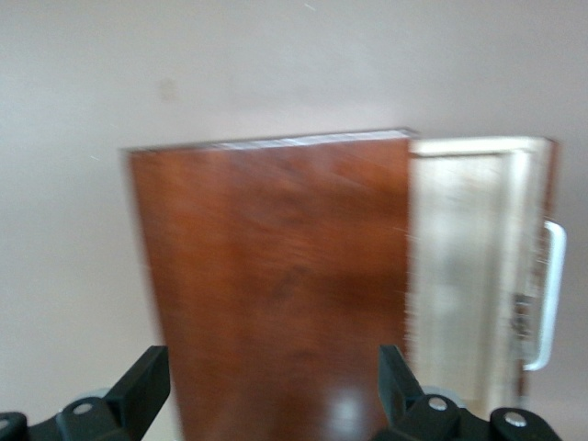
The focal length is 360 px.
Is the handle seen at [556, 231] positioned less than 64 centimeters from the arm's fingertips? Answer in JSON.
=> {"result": true}
